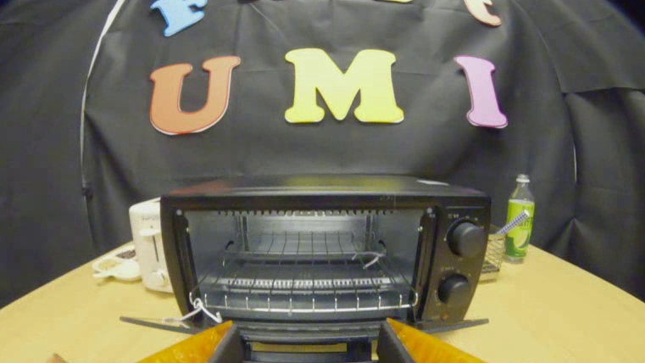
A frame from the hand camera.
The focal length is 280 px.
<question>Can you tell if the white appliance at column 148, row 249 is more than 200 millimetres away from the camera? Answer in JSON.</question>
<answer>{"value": true}</answer>
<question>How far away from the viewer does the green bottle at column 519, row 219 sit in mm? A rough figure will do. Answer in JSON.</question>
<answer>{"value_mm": 384}</answer>
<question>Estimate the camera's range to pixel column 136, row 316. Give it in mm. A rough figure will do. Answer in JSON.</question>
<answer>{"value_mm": 287}</answer>
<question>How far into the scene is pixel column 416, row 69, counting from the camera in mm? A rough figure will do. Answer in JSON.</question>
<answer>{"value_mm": 795}</answer>
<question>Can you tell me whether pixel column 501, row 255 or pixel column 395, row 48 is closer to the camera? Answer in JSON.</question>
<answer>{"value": "pixel column 501, row 255"}</answer>
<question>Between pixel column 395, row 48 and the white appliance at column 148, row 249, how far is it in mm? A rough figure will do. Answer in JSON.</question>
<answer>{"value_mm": 929}</answer>
